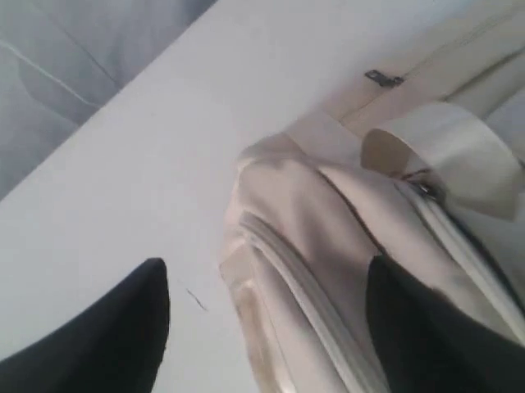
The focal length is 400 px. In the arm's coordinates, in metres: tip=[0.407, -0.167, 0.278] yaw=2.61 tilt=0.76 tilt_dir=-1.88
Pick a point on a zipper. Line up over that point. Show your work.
Zipper: at (354, 378)
Going straight down, the gripper lands at: (298, 305)
Error right in the picture ≈ 0.022 m
Error up in the picture ≈ -0.030 m
Picture right, in the arm's axes = (cos(yaw), sin(yaw)) = (cos(2.61), sin(2.61)) = (-0.862, 0.507)
Picture up, in the arm's axes = (-sin(yaw), cos(yaw)) = (-0.507, -0.862)
Move = error right × picture right + error up × picture up = 0.022 × (-0.862, 0.507) + (-0.030) × (-0.507, -0.862) = (-0.004, 0.037) m
Target = tip + move = (0.407, -0.167) + (-0.004, 0.037) = (0.403, -0.130) m
Distance to move = √((-0.004)² + 0.037²) = 0.037 m
Lined up before the move (within 0.02 m)? 0.037 ≥ 0.02, so no
